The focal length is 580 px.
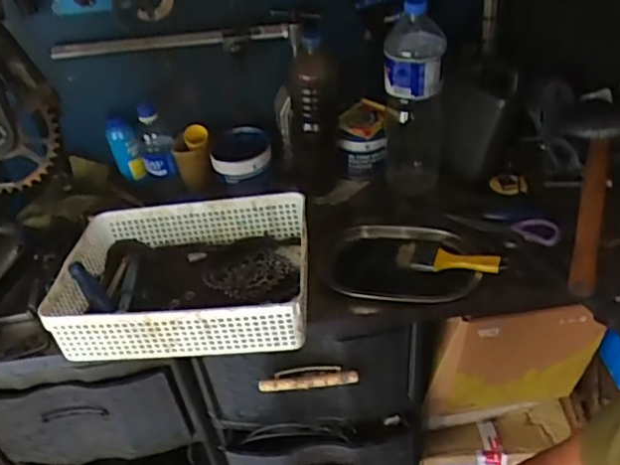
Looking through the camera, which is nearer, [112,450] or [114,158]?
[112,450]

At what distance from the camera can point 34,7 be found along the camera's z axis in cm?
85.1

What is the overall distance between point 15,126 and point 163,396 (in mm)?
428

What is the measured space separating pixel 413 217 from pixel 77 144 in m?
0.618

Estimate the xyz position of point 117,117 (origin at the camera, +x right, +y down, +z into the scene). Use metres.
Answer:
(-0.319, -0.190, 0.955)

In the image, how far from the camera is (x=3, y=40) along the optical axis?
66.5 cm

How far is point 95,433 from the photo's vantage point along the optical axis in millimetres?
875

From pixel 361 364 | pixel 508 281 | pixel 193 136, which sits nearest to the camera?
pixel 508 281

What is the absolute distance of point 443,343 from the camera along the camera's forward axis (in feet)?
2.906

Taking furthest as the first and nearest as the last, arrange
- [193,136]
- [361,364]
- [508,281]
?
[193,136] > [361,364] > [508,281]

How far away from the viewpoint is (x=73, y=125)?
102.1 centimetres

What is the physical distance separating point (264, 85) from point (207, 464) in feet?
2.139

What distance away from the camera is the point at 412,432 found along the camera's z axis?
931mm

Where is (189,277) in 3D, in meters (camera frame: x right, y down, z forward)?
(-0.176, 0.066, 0.843)

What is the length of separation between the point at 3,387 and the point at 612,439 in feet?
2.470

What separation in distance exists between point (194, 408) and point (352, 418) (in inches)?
9.90

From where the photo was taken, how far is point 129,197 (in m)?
0.983

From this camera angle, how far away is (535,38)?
84.9cm

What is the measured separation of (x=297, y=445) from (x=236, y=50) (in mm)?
625

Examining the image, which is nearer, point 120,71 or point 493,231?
point 493,231

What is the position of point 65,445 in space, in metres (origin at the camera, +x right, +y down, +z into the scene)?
(-0.379, 0.330, 0.888)

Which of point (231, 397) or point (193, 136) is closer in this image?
point (231, 397)

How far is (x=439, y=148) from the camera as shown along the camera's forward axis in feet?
3.174
